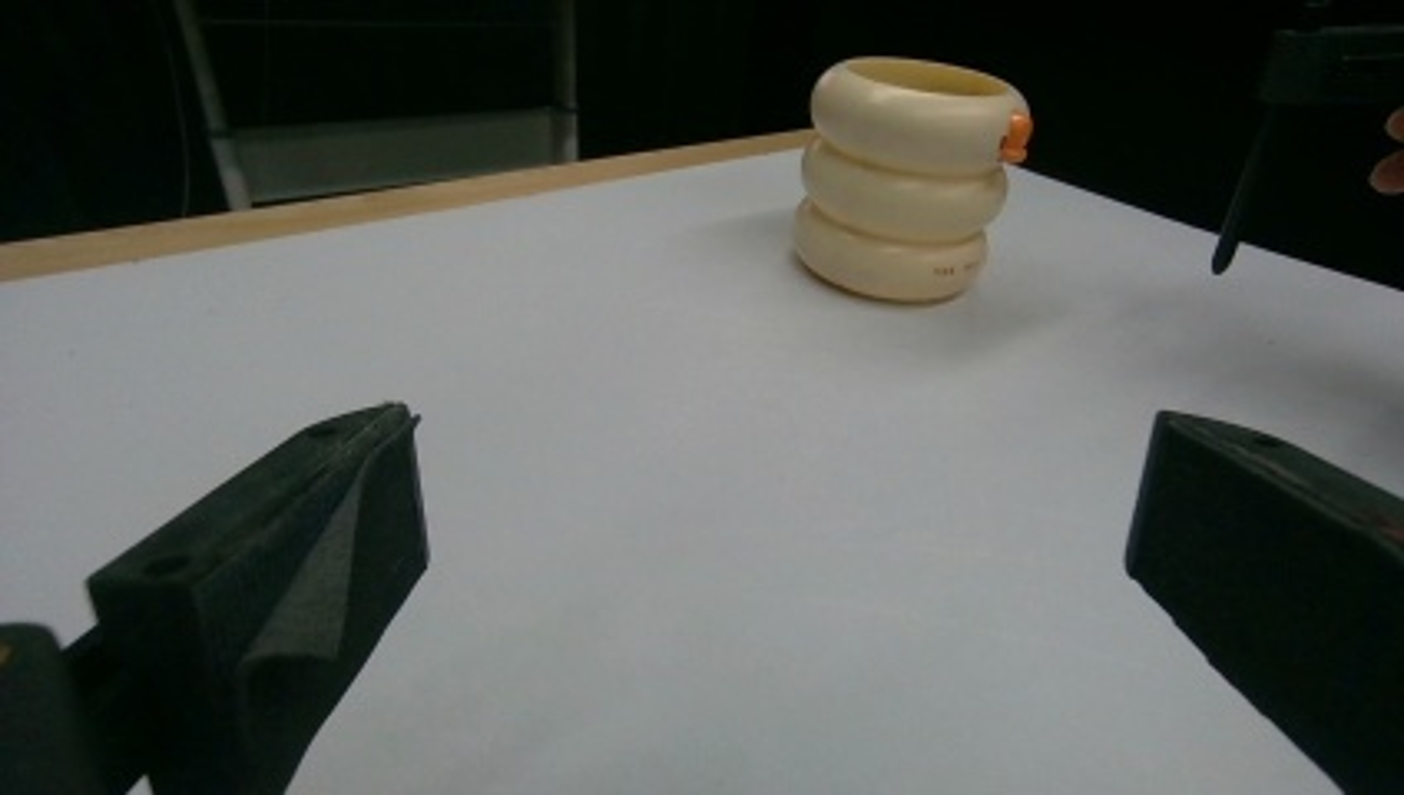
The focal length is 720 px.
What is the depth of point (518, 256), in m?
0.374
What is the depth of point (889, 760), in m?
0.168
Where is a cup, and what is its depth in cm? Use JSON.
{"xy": [922, 124], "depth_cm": 30.8}
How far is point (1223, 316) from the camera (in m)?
0.391
